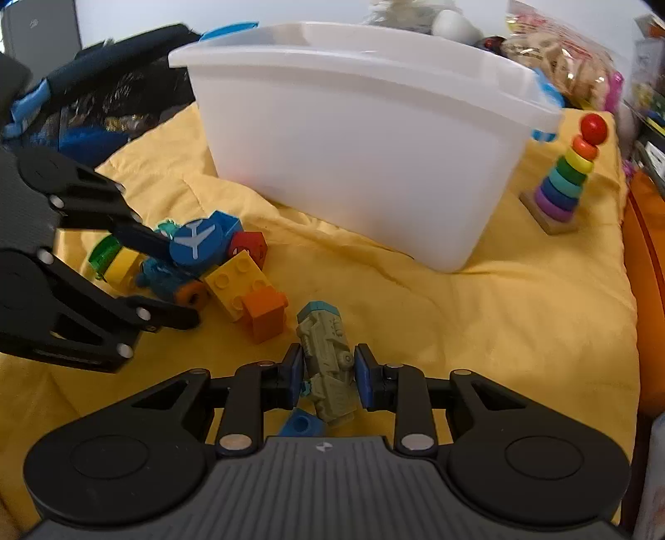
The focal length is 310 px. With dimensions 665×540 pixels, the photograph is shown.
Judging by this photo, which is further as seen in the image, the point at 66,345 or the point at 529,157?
the point at 529,157

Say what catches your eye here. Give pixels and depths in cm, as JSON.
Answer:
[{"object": "yellow cloth", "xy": [520, 316], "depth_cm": 18.7}, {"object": "small blue brick", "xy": [300, 425], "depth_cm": 12.1}, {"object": "white bin", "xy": [366, 166], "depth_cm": 17.6}, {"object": "grey-green toy truck", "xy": [328, 366], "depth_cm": 12.6}]

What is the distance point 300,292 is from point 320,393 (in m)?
0.087

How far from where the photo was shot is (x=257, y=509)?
0.039 m

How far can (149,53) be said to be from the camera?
398 millimetres

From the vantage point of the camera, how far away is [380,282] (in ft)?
0.664

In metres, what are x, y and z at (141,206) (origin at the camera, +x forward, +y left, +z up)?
(0.245, 0.175, 0.069)

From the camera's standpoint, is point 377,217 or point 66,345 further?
point 377,217

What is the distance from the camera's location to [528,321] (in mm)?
184

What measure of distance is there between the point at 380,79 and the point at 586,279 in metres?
0.237

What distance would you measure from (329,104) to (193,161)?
0.670 feet

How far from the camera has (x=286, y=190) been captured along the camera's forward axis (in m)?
0.229

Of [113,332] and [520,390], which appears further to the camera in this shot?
[520,390]

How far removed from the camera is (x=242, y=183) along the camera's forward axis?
0.832 feet

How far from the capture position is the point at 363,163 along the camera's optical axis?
6.89 inches

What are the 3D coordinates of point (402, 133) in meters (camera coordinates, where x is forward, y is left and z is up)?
(0.146, -0.038, 0.077)

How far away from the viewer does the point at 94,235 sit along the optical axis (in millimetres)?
222

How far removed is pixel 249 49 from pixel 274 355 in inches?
7.03
